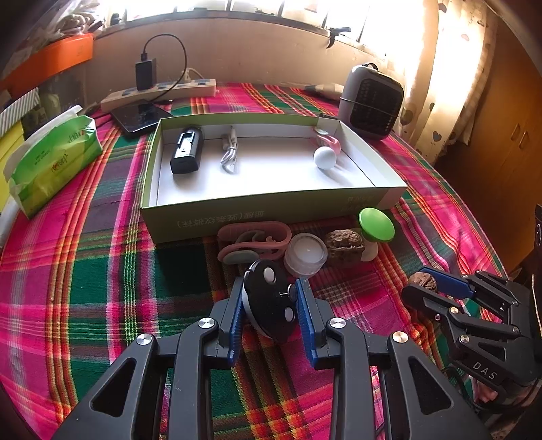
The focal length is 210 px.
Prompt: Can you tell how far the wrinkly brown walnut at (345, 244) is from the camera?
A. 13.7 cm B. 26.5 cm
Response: A

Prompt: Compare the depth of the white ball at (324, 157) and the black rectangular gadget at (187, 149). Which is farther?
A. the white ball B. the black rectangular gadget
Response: A

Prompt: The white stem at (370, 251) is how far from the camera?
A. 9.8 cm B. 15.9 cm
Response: B

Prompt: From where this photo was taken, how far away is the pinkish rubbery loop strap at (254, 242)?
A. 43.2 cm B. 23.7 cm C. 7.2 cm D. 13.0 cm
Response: D

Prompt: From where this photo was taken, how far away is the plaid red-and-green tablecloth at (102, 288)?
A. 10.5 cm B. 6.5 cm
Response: A

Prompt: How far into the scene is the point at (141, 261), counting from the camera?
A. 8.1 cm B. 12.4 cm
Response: B

